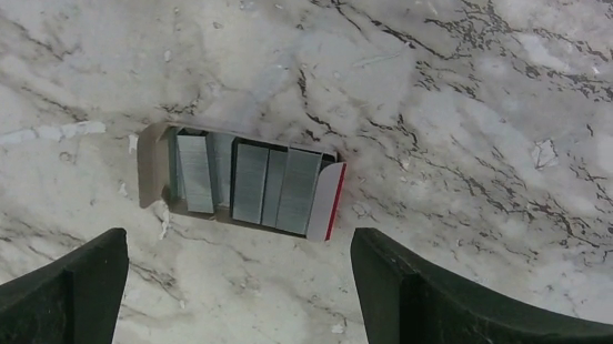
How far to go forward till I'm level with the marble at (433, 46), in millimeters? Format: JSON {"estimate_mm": 45}
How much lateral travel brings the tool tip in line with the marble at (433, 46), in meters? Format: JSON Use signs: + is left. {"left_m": -0.066}
